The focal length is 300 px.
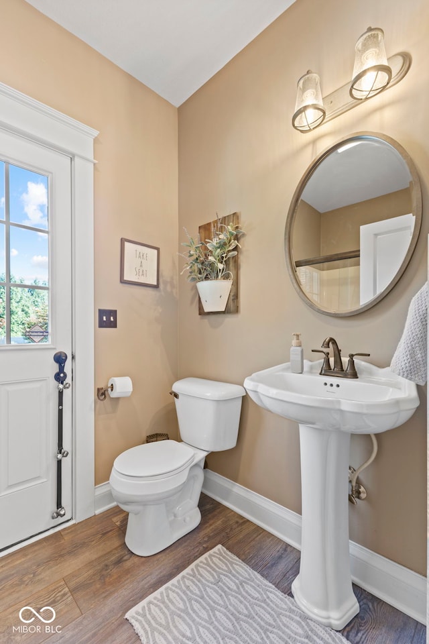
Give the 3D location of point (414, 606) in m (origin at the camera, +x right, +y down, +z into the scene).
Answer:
(0.75, 1.07, 1.14)

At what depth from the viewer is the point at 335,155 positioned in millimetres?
1392

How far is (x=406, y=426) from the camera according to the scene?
3.86ft

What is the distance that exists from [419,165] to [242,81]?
123 cm

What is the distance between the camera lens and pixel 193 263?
1.90m

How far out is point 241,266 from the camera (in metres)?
1.80

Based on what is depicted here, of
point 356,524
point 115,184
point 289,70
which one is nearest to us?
point 356,524

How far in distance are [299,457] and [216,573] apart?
627 mm

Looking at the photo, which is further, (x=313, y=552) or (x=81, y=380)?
(x=81, y=380)

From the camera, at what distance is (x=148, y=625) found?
3.61ft

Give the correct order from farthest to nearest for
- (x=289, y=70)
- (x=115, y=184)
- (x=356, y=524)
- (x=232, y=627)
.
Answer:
(x=115, y=184), (x=289, y=70), (x=356, y=524), (x=232, y=627)

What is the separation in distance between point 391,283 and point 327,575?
1.14 metres

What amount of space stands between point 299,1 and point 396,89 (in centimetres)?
82

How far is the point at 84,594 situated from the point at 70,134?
2200mm

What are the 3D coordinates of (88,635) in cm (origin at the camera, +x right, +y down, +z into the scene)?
(-45, 111, 107)

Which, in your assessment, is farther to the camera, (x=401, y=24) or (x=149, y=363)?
(x=149, y=363)

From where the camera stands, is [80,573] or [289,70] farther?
[289,70]

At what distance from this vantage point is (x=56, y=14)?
1.59m

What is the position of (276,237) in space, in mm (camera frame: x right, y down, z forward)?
(334, -454, 1626)

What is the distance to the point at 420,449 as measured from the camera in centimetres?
115

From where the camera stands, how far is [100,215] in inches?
71.4

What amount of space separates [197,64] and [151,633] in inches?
113

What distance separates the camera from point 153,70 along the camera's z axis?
76.3 inches
